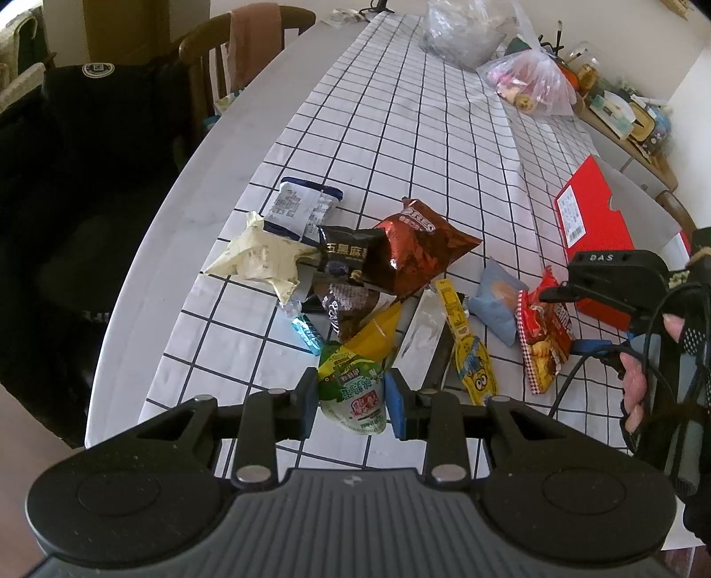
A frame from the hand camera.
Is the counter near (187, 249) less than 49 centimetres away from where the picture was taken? Yes.
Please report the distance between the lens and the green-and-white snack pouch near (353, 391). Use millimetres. 129 millimetres.
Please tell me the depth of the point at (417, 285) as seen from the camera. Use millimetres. 272 millimetres.
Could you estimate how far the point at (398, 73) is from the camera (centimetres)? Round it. 53 centimetres.
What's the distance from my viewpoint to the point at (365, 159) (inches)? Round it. 15 inches.
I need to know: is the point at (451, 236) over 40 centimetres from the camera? No.
